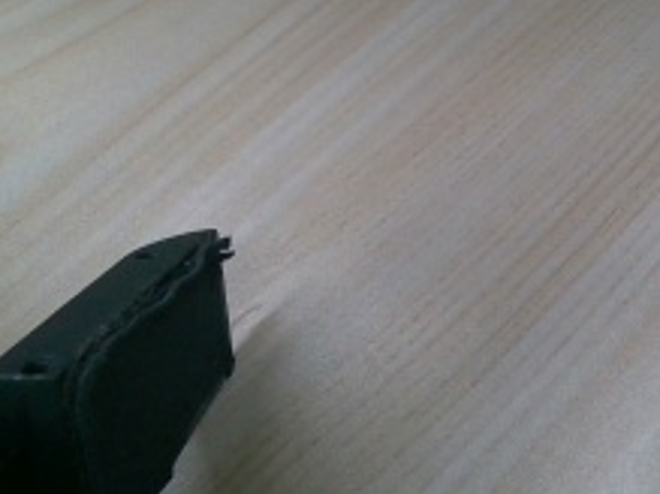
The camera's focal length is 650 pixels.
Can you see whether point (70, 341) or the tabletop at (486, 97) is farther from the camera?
The tabletop at (486, 97) is farther.
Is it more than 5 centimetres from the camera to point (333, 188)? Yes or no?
yes
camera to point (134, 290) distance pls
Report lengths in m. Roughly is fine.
Somewhere near 0.08 metres.
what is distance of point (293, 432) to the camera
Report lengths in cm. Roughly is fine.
10 centimetres or so.
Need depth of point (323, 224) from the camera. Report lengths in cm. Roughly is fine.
Roughly 11 centimetres from the viewpoint.
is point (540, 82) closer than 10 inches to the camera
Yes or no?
yes
